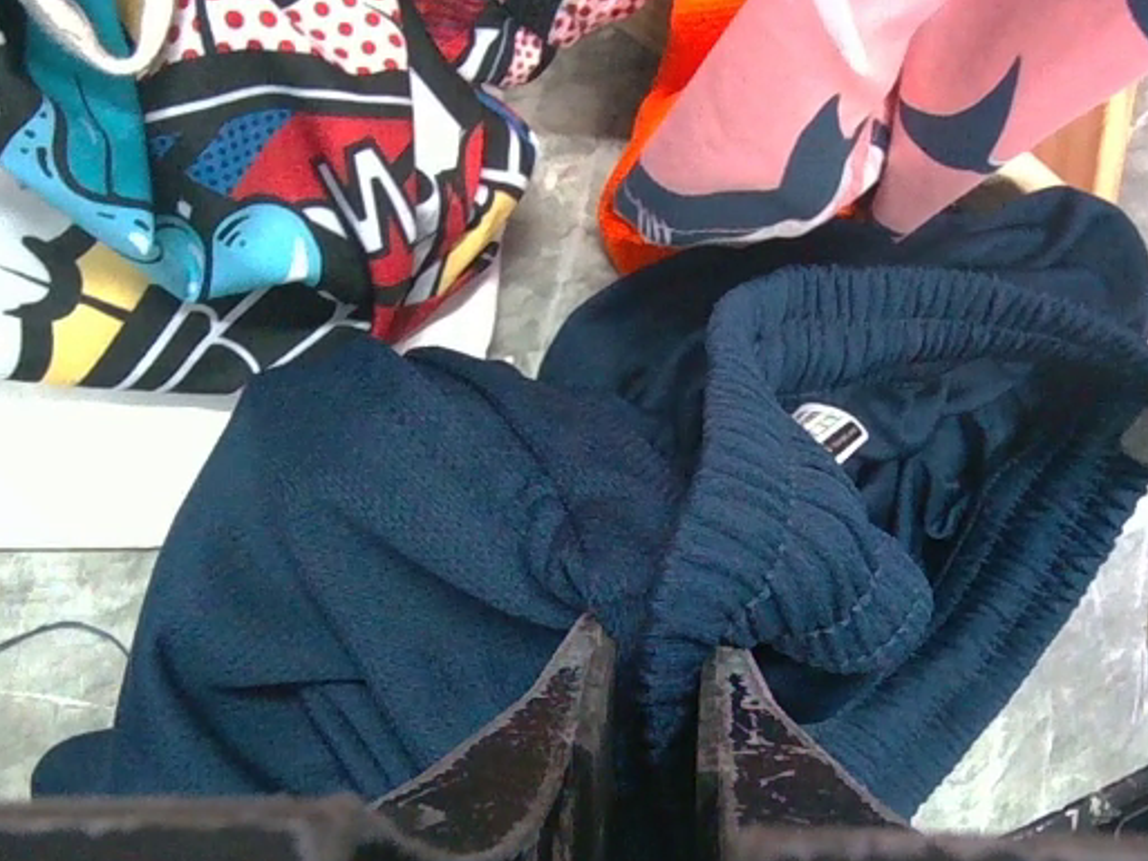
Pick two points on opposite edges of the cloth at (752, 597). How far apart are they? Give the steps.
Actual span ≈ 17.3 cm
Opposite edges: (325, 362), (984, 725)
Span in the image = √((984 - 325)² + (725 - 362)²) = 752 px
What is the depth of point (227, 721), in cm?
20.6
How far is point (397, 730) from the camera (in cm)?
19.4
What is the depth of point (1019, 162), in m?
0.328
